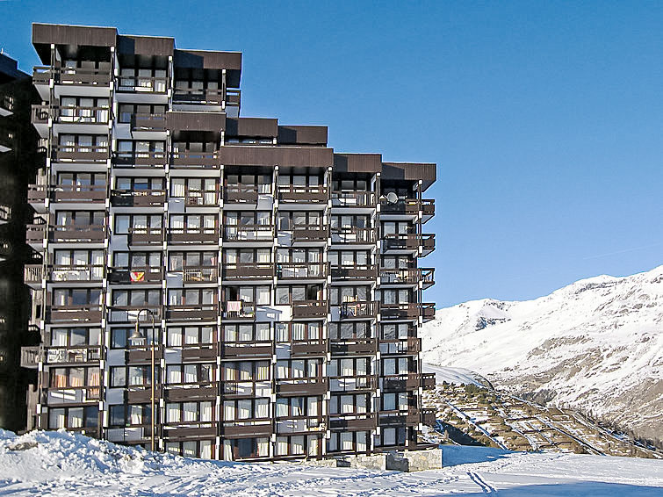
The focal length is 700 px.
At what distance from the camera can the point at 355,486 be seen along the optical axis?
28.0 m

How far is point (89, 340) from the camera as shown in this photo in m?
41.0

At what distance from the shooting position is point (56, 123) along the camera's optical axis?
41.5 meters

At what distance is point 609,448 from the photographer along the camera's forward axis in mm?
58438

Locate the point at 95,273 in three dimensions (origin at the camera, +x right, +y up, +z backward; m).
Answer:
(-13.91, -1.47, -41.44)

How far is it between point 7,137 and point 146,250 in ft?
41.0

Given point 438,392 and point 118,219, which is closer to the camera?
point 118,219

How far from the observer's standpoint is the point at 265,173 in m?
44.1

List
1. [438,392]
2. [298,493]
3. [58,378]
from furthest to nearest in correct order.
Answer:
[438,392] → [58,378] → [298,493]

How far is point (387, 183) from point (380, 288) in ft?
23.3

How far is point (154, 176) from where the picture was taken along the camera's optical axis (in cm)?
4294

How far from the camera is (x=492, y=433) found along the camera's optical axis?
6116cm

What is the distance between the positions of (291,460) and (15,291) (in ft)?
67.7

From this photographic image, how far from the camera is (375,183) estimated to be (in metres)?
45.2

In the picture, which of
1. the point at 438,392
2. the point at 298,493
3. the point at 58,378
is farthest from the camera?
the point at 438,392

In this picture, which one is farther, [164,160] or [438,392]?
[438,392]

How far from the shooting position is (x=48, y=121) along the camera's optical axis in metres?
41.4

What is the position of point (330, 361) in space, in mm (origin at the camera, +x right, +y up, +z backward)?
(-55, -7030, -43844)

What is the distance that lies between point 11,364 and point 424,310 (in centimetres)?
2631

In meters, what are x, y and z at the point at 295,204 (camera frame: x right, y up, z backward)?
(-2.21, 2.72, -43.16)

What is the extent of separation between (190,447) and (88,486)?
1526 cm

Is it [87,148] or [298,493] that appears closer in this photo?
[298,493]

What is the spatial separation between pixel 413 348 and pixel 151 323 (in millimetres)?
16480
